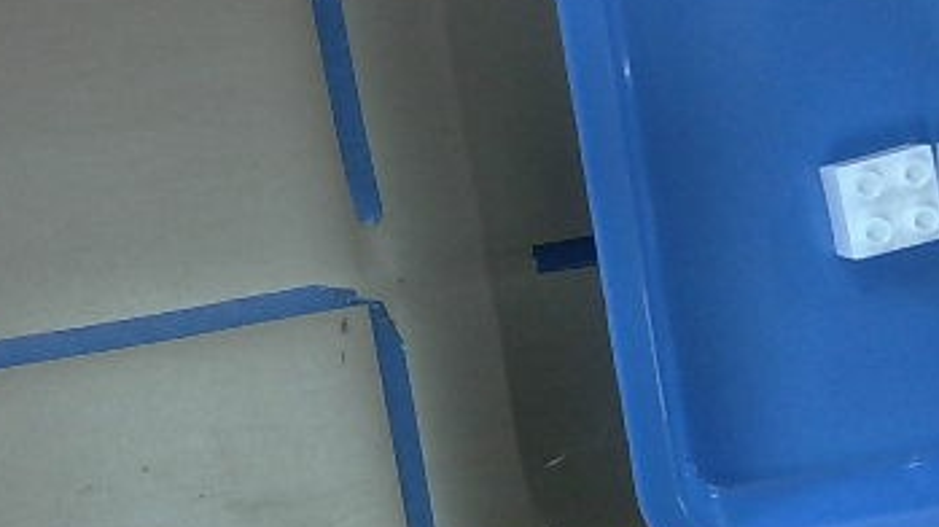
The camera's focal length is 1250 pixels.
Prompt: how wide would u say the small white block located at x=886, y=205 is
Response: around 35 mm

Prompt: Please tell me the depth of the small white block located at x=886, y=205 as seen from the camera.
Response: around 416 mm

